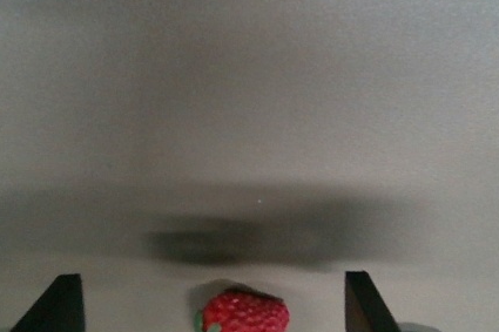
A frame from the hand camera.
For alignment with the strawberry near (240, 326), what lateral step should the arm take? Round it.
0.01 meters to the right.
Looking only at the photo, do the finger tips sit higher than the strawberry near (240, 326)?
Yes.
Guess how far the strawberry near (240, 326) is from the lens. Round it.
About 0.16 meters.
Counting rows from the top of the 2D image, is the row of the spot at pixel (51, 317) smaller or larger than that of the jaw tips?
Larger.
